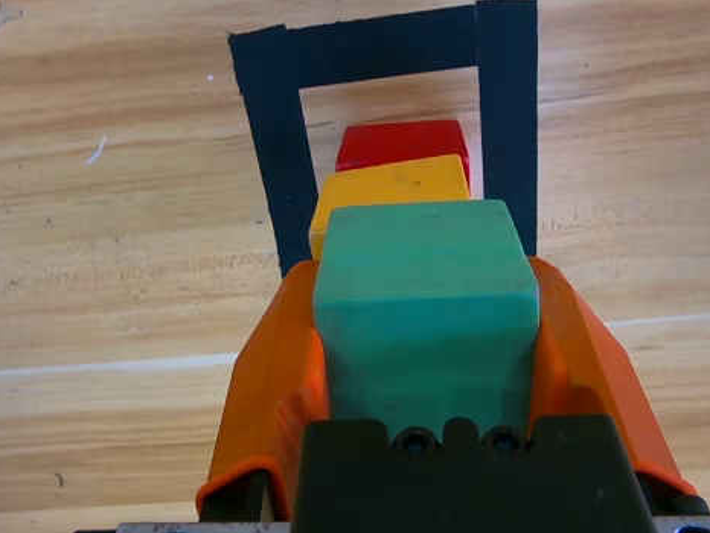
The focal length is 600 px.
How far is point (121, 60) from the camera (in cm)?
20.6
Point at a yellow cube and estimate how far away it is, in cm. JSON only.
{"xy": [425, 180], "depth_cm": 16.4}
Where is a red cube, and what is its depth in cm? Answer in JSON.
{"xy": [389, 142], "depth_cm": 19.8}
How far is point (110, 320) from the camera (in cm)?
25.6
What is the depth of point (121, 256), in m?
0.24
